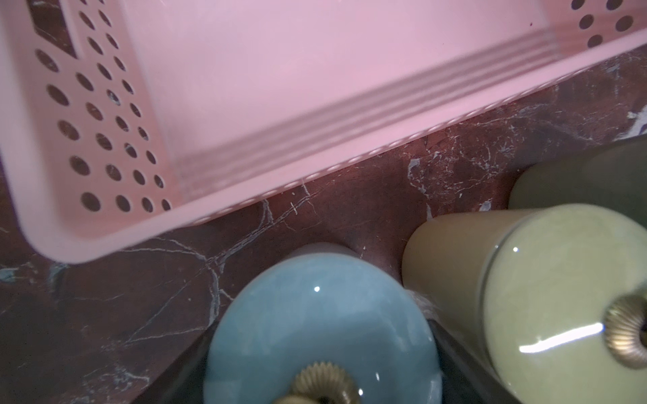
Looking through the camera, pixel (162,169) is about 146mm away.
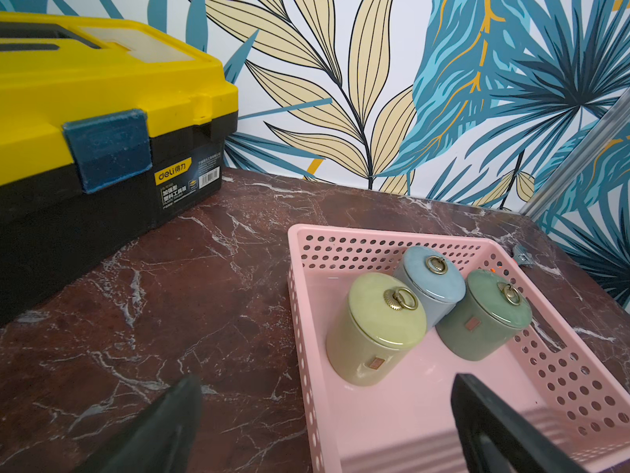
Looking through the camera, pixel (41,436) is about 203mm away.
